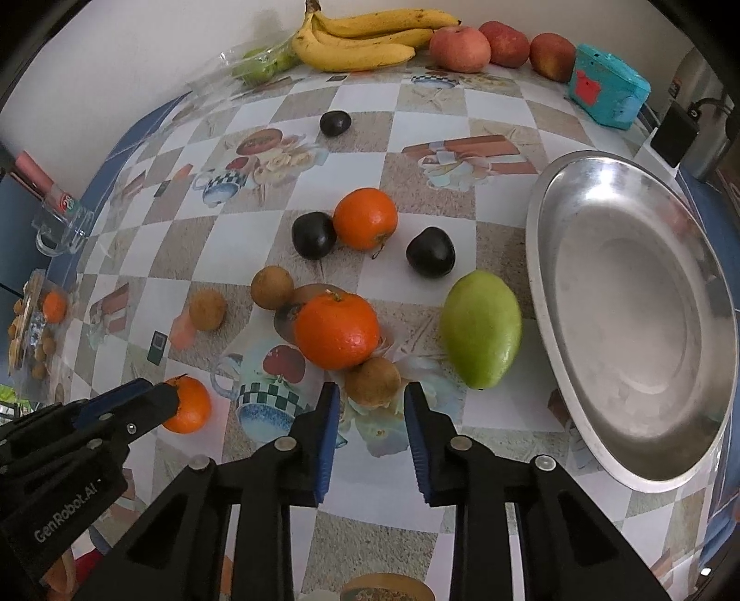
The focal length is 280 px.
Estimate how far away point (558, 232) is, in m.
0.146
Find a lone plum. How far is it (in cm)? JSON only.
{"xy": [335, 123], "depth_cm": 19.4}
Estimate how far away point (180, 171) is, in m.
0.242
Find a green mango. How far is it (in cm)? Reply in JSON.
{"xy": [481, 334], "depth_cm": 11.1}
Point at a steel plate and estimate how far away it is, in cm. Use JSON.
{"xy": [577, 217], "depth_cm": 14.9}
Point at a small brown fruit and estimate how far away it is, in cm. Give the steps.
Position in the image: (372, 381)
Endpoints: (350, 400), (399, 371)
Apparent size = √((399 − 350)² + (400 − 371)²) = 57 px
Real size ≈ 2.7 cm
Depth = focal length × real size ÷ apparent size = 280 × 2.7 ÷ 57 = 13.3 cm
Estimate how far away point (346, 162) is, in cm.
19.5
